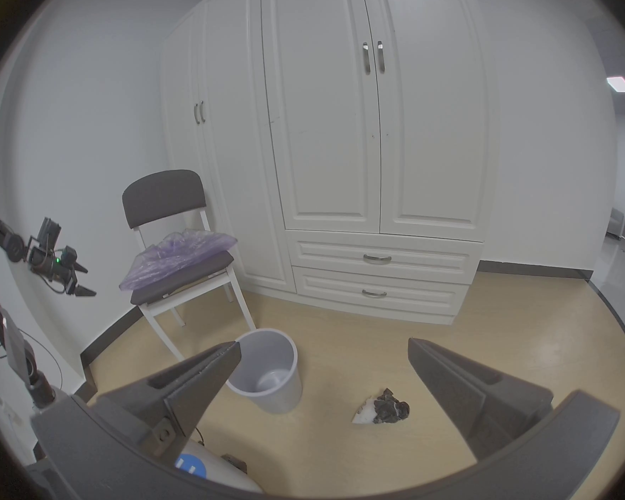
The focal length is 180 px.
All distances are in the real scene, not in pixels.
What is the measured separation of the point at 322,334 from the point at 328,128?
2.748ft

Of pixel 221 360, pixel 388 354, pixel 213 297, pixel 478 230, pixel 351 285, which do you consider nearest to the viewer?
pixel 221 360

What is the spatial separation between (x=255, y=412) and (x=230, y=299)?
2.289 feet

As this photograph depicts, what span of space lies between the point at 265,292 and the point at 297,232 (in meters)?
0.496

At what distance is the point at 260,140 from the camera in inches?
25.80

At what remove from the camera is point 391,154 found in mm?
517

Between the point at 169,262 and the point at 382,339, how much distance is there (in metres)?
0.888

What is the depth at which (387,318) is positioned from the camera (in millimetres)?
827

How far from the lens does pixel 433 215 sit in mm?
547

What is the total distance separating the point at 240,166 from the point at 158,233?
2.885ft

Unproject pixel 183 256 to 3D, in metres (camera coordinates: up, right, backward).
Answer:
(-0.020, -0.448, -0.559)

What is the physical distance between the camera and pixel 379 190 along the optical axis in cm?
58.7

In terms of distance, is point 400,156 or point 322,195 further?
point 322,195

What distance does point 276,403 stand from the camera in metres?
0.423

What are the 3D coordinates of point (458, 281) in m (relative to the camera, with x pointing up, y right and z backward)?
(-0.123, 0.573, -0.591)

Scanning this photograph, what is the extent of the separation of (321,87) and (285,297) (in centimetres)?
99.4

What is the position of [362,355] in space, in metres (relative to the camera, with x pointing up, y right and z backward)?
(-0.433, 0.202, -0.677)

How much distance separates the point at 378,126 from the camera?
49.1 cm

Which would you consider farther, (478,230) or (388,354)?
(388,354)

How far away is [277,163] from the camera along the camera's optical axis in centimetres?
67.5

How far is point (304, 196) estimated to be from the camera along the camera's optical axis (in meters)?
0.702

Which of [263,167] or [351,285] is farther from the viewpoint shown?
[351,285]

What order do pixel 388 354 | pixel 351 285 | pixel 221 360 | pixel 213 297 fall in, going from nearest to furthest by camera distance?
pixel 221 360, pixel 388 354, pixel 351 285, pixel 213 297
